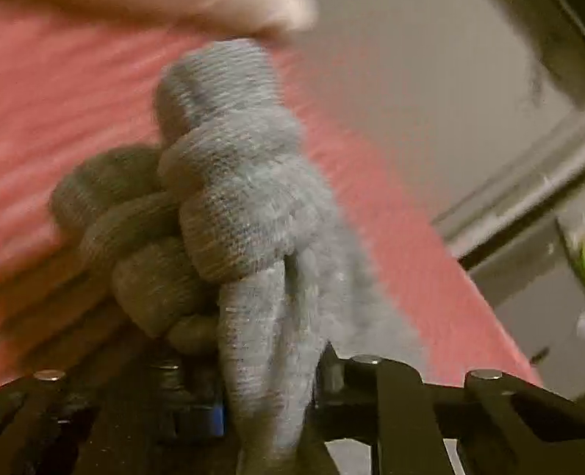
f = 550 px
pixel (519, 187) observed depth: 1703 millimetres
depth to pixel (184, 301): 125 millimetres
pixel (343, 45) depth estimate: 1912 millimetres
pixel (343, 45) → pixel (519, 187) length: 802 millimetres
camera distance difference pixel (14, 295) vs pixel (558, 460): 113 millimetres
